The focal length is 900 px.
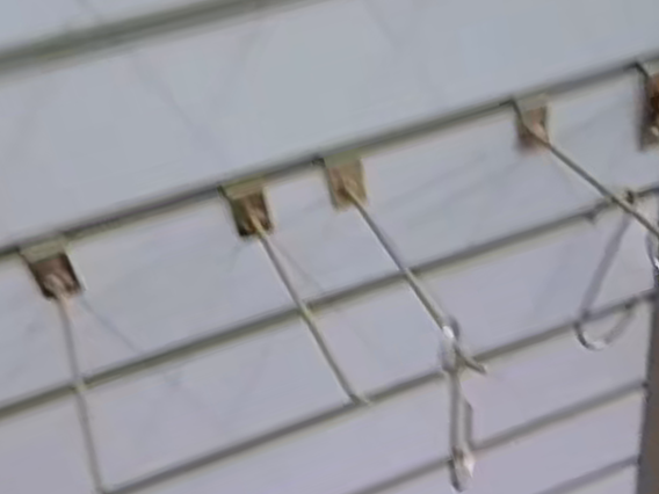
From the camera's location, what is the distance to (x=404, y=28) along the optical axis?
53.3 cm

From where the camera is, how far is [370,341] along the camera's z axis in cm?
64.0

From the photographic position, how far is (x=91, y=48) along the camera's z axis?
0.48m

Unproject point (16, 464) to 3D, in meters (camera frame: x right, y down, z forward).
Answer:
(-0.201, 0.145, 0.608)

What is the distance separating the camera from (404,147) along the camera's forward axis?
564mm

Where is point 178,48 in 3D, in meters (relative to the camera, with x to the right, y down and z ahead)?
(-0.074, -0.100, 0.496)

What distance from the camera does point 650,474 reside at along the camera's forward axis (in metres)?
0.81

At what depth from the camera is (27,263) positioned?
0.53 meters

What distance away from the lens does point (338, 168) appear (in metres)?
0.56

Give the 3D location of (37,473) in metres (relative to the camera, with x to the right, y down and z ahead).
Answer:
(-0.192, 0.154, 0.619)

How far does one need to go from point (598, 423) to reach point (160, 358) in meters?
0.40

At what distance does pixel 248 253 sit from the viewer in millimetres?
565

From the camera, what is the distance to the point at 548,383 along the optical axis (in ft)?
2.38
